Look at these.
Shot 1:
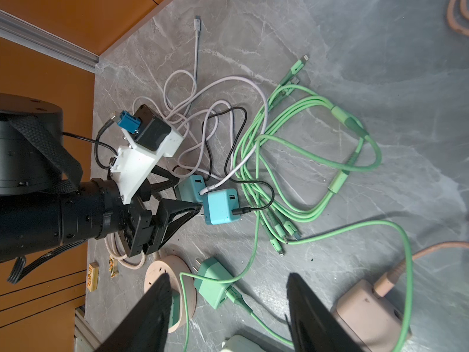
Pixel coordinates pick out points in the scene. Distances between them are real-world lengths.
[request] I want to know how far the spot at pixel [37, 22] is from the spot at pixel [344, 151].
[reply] approx. 75.5 centimetres
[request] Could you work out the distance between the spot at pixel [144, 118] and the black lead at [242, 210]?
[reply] approx. 14.4 centimetres
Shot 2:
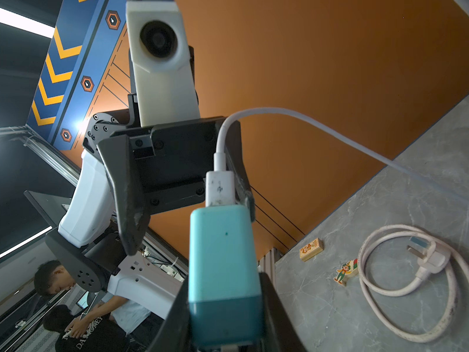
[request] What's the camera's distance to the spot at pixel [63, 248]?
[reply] approx. 32.1 centimetres
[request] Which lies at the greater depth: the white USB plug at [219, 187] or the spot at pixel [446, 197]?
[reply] the spot at pixel [446, 197]
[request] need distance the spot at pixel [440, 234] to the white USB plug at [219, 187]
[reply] approx. 37.8 centimetres
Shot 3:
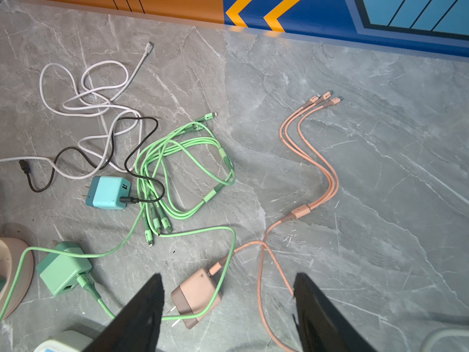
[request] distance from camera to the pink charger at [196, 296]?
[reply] approx. 22.4 centimetres
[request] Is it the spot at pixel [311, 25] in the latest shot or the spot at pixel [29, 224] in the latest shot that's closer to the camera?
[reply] the spot at pixel [29, 224] in the latest shot
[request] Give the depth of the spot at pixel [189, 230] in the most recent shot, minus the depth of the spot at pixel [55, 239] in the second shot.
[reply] -4.6 centimetres
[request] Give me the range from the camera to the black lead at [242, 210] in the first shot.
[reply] approx. 24.2 centimetres
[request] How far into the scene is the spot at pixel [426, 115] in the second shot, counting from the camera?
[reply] approx. 48.7 centimetres
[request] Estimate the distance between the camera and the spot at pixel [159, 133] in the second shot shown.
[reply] approx. 15.1 centimetres
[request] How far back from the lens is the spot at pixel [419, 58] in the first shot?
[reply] approx. 17.2 centimetres
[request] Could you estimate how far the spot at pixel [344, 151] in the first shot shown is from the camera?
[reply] approx. 20.3 centimetres
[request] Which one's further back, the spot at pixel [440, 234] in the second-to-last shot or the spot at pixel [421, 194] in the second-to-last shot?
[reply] the spot at pixel [421, 194] in the second-to-last shot
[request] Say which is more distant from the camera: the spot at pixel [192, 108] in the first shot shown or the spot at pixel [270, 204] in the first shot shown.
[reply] the spot at pixel [192, 108] in the first shot shown
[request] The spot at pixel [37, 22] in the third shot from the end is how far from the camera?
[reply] approx. 47.7 centimetres
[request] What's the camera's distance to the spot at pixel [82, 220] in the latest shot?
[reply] approx. 28.2 centimetres
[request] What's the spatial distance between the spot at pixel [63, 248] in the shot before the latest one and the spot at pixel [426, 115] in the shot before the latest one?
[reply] approx. 80.5 centimetres
